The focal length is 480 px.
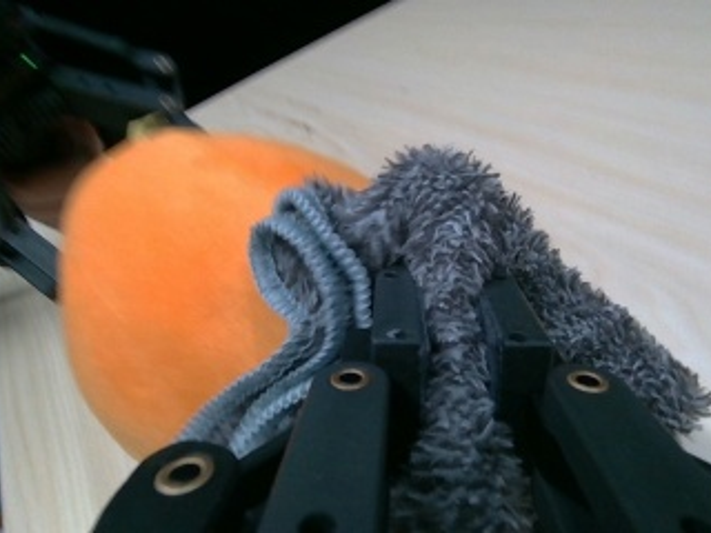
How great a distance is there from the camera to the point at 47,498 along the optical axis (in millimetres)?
210

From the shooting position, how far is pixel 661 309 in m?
0.178

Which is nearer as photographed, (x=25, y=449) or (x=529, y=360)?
(x=529, y=360)

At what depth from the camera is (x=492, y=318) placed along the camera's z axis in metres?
0.080

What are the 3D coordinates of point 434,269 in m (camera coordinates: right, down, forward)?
(0.016, 0.001, 0.094)

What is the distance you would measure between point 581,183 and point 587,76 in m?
0.128

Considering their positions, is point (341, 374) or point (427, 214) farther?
point (427, 214)

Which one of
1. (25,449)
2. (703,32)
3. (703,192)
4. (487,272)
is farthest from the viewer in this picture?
(703,32)

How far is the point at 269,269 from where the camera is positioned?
11.0 cm

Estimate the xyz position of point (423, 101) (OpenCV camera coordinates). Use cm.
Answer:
(5.4, -13.0, 37.7)

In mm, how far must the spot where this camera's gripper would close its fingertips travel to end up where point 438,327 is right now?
25

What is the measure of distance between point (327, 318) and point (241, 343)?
2.6 centimetres

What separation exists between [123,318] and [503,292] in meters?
0.087

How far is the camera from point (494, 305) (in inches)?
3.26

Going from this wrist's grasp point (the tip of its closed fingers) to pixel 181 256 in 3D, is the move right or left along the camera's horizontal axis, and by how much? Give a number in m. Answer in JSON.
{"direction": "left", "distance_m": 0.061}

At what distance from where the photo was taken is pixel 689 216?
206 mm

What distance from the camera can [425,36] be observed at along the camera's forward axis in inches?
19.23

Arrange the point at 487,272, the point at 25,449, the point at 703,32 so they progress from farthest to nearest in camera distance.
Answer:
the point at 703,32 → the point at 25,449 → the point at 487,272

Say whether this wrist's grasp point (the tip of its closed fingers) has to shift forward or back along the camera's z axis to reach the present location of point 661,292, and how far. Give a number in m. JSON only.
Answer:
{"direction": "forward", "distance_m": 0.072}

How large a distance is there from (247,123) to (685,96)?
350 mm

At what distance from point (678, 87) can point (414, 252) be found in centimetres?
28.3

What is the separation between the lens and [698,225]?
20.1 cm

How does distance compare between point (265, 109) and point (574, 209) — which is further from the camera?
point (265, 109)

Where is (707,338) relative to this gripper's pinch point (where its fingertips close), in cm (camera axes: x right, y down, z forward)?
(10.9, 2.0, 5.2)

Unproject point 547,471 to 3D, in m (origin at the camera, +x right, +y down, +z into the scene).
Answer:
(0.027, 0.029, 0.066)

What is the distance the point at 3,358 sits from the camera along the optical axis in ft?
0.973

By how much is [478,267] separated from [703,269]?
14.7 cm
